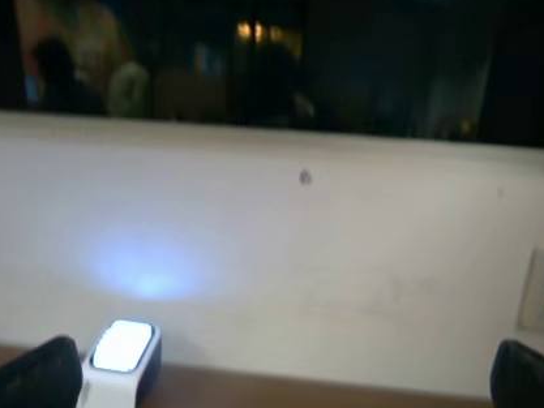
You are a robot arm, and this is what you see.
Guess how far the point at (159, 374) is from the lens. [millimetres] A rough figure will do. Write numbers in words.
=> Six hundred seventy-nine millimetres.
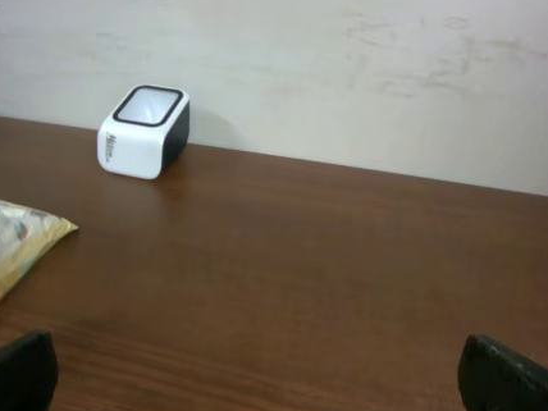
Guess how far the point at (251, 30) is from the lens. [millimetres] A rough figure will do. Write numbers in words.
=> Five hundred sixty millimetres.
